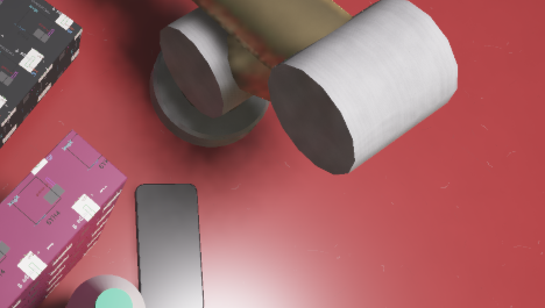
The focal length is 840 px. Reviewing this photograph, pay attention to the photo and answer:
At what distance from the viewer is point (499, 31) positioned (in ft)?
3.608

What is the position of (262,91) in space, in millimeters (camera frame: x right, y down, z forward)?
(-9, -56, 757)

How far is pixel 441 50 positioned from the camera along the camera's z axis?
26.40 inches

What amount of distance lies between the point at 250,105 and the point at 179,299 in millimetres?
228

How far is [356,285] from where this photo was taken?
95.3 centimetres

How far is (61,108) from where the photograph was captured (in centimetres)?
91.2

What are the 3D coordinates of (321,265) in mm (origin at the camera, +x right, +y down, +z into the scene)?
(55, 125, 947)

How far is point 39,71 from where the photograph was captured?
837 mm

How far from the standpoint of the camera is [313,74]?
63.8 centimetres

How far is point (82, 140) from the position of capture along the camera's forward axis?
0.624 m

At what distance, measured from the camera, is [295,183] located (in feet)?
3.168

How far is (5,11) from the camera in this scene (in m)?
0.844

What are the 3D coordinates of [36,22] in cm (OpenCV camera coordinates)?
(-24.2, -13.5, 85.0)
